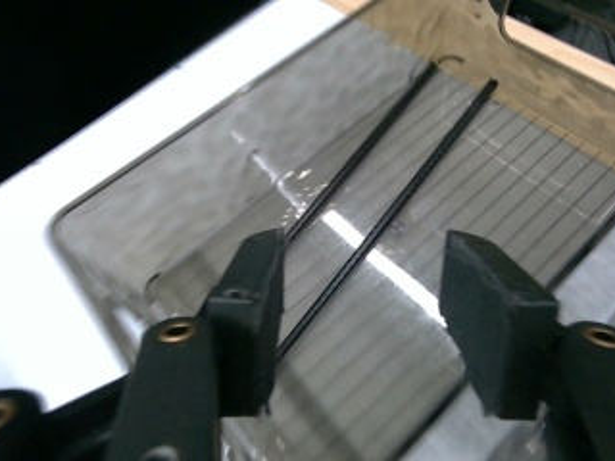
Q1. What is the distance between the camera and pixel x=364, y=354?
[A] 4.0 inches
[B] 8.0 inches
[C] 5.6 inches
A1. B

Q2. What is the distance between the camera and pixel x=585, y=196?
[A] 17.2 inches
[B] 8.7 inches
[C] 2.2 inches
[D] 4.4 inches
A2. B

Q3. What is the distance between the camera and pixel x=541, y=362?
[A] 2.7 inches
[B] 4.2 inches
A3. A

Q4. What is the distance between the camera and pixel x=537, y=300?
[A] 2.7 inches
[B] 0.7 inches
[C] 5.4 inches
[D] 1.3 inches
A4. A

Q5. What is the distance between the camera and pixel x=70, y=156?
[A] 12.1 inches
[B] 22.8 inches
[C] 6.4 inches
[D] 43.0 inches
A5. A

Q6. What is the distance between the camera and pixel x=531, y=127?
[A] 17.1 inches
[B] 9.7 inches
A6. B

